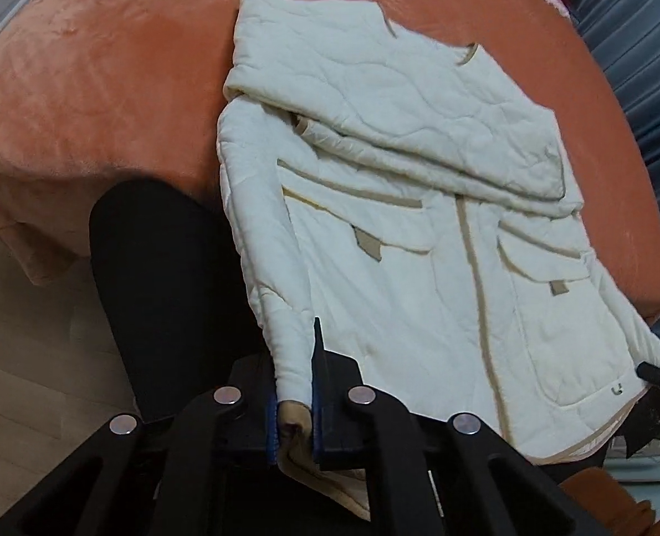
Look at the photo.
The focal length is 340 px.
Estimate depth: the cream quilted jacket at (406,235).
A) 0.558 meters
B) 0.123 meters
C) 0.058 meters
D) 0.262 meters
D
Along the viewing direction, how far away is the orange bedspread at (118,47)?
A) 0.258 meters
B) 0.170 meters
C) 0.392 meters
A
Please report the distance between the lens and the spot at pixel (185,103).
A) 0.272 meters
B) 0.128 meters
A
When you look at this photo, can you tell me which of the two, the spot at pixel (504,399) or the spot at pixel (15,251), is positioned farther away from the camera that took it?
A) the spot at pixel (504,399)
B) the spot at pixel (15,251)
B
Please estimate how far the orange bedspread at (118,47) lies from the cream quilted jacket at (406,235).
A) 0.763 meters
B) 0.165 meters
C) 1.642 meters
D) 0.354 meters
D
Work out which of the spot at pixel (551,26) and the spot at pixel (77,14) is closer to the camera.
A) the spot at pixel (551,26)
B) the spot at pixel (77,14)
B
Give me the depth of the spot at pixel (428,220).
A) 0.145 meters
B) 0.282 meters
B
